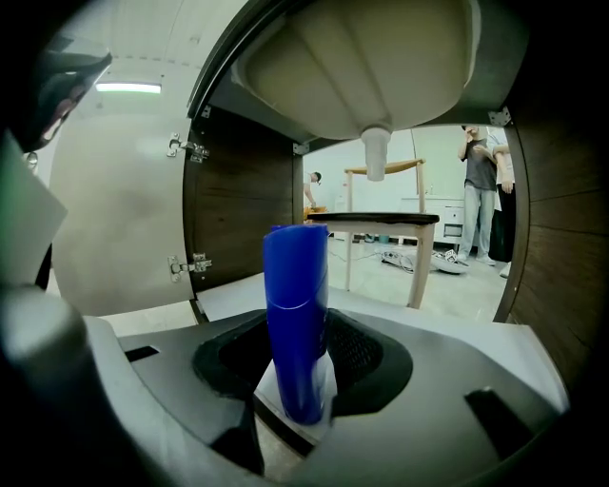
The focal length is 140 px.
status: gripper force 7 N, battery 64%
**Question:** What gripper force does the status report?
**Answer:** 7 N

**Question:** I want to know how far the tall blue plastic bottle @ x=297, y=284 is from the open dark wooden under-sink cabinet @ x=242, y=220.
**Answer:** 370 mm

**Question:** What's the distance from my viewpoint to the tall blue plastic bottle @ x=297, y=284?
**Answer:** 72 mm

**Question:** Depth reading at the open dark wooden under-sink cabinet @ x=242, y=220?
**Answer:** 389 mm

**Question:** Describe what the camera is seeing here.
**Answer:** A wrist-camera view from inside an open dark wood cabinet under a sink, with a blue bottle at the gripper and a chair and people in the room beyond.

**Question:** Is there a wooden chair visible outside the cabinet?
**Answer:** Yes, there is.

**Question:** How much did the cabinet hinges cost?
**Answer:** Can't tell the price of the hinges from a photo.

